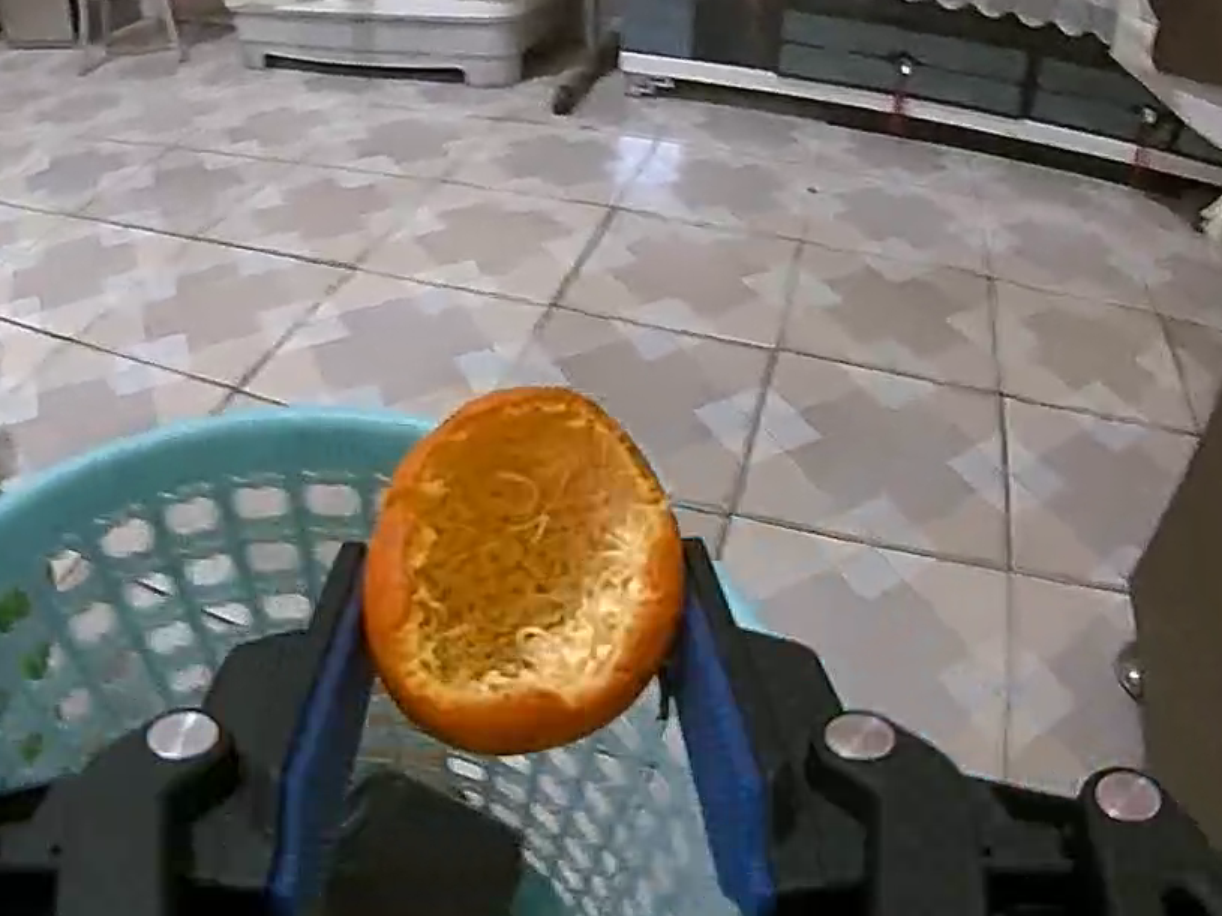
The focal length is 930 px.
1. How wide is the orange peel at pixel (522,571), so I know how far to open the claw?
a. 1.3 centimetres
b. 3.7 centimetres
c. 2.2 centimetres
b.
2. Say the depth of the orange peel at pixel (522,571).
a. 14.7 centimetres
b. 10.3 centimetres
b.
